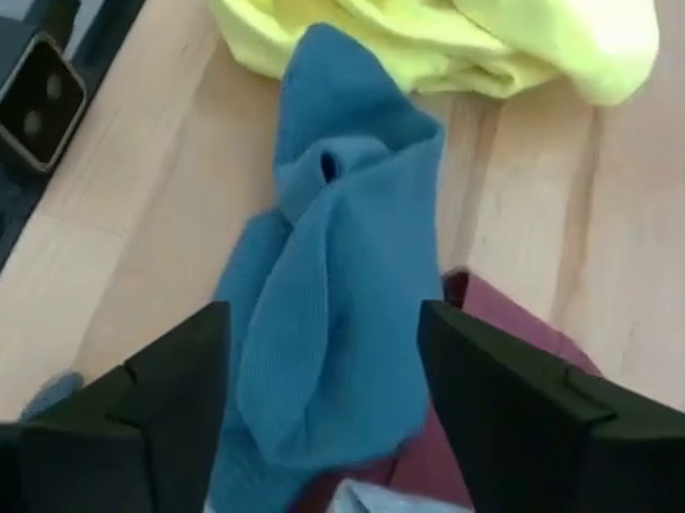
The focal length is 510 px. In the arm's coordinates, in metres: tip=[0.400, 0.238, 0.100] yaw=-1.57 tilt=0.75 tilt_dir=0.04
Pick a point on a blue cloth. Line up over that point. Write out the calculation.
Blue cloth: at (326, 294)
Going straight down, the gripper lands at: (314, 358)
Error right in the picture ≈ 0.004 m
Error up in the picture ≈ 0.017 m
Picture right, in the arm's axes = (cos(yaw), sin(yaw)) = (cos(-1.57), sin(-1.57)) = (0.001, -1.000)
Picture up, in the arm's axes = (-sin(yaw), cos(yaw)) = (1.000, 0.001)
Move = error right · picture right + error up · picture up = 0.004 · (0.001, -1.000) + 0.017 · (1.000, 0.001) = (0.017, -0.004) m
Goal = tip + move = (0.400, 0.238) + (0.017, -0.004) = (0.417, 0.234) m
Length of the move = √(0.017² + (-0.004)²) = 0.017 m
Lined up before the move (within 0.02 m)? 0.017 < 0.02, so yes
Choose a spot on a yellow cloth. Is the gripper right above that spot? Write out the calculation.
Yellow cloth: at (459, 14)
Going straight down, the gripper lands at: (314, 358)
Error right in the picture ≈ 0.060 m
Error up in the picture ≈ 0.129 m
Picture right, in the arm's axes = (cos(yaw), sin(yaw)) = (cos(-1.57), sin(-1.57)) = (0.001, -1.000)
Picture up, in the arm's axes = (-sin(yaw), cos(yaw)) = (1.000, 0.001)
Move = error right · picture right + error up · picture up = 0.060 · (0.001, -1.000) + 0.129 · (1.000, 0.001) = (0.129, -0.060) m
Goal = tip + move = (0.400, 0.238) + (0.129, -0.060) = (0.529, 0.178) m
Length of the move = √(0.129² + (-0.060)²) = 0.142 m
Lined up (within 0.02 m)? 0.142 ≥ 0.02, so no
